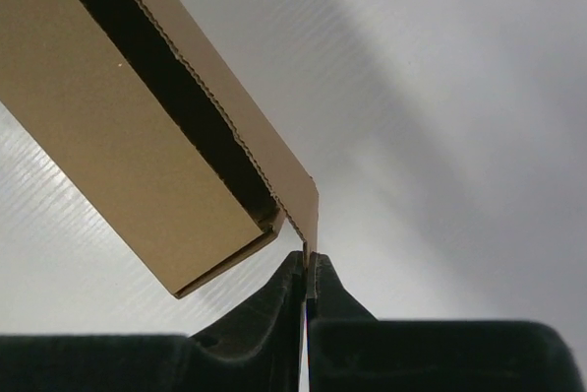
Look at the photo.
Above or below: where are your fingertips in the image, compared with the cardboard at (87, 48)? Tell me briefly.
The fingertips appear below the cardboard at (87, 48) in the image.
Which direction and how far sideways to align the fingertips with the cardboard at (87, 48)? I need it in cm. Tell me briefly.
7.3 centimetres to the left or so.
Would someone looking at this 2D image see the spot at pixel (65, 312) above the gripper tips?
No.
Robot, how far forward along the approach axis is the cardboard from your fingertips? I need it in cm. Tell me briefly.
The cardboard is 4.9 centimetres ahead.
